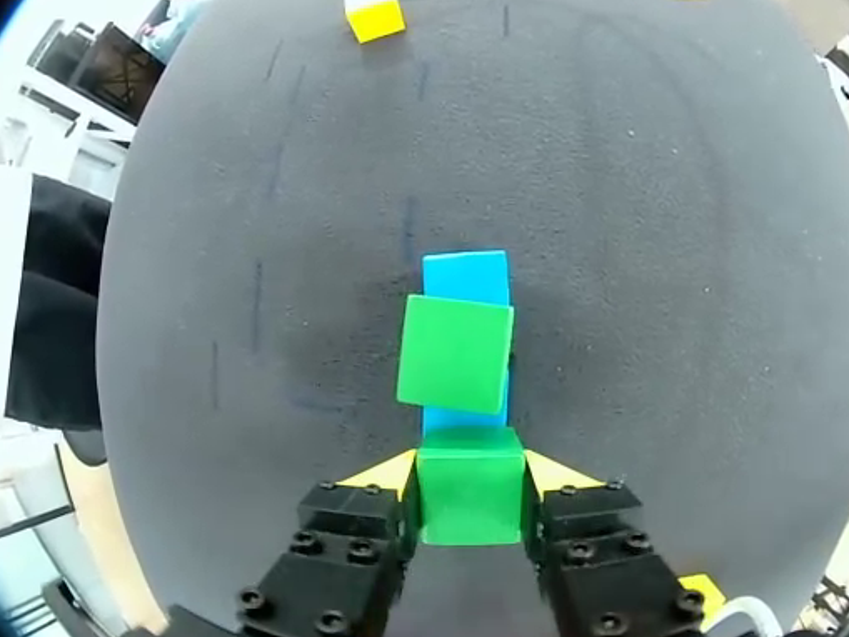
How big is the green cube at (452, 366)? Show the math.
Actual size: about 3.0 cm
Edges: (448, 407), (461, 301)
Size in the image = sqrt((461 - 448)^2 + (407 - 301)^2) = 107 px
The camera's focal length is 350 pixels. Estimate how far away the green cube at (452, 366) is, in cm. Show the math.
Distance from the camera = focal length * actual size / size in the image = 350 * 3.0 / 107 = 9.8 cm
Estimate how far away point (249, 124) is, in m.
0.168
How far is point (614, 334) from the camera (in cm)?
15.0
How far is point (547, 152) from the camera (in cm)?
15.5
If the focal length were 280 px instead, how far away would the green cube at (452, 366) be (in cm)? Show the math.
Distance from the camera = focal length * actual size / size in the image = 280 * 3.0 / 107 = 7.9 cm
